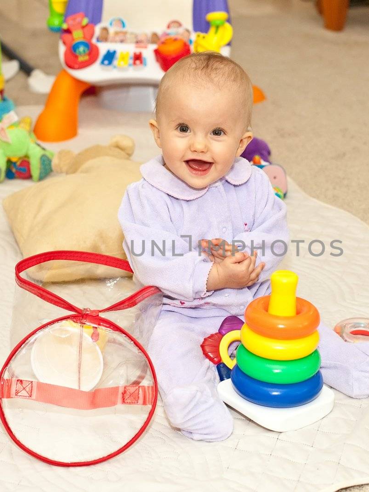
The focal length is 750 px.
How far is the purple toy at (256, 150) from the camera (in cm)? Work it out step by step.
Endpoints: (241, 154), (271, 154)
Actual size ≈ 6.8 cm
Apparent size = 271 - 241 = 30 px
Depth = focal length · actual size / apparent size = 750 · 6.8 / 30 = 170.0 cm
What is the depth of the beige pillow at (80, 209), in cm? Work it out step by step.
Endpoints: (69, 150), (69, 282)
Actual size ≈ 24.0 cm
Apparent size = 282 - 150 = 132 px
Depth = focal length · actual size / apparent size = 750 · 24.0 / 132 = 136.4 cm
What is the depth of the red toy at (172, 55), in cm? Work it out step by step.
Endpoints: (157, 61), (185, 40)
Actual size ≈ 9.0 cm
Apparent size = √((185 - 157)² + (61 - 40)²) = 35 px
Depth = focal length · actual size / apparent size = 750 · 9.0 / 35 = 192.9 cm
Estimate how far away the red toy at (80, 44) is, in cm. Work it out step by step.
Endpoints: (73, 14), (83, 68)
Actual size ≈ 14.3 cm
Apparent size = √((83 - 73)² + (68 - 14)²) = 55 px
Depth = focal length · actual size / apparent size = 750 · 14.3 / 55 = 195.0 cm
